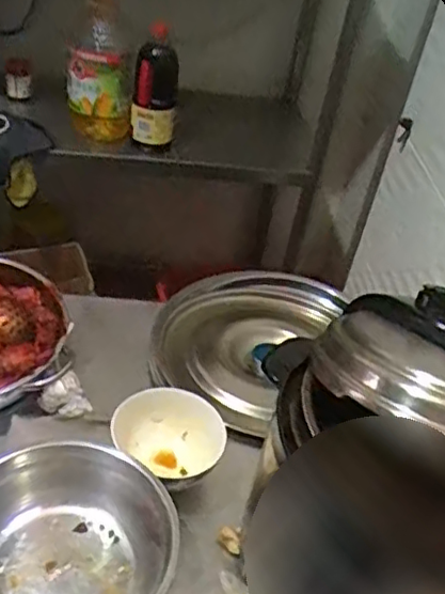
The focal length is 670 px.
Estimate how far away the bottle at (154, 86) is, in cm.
139.1
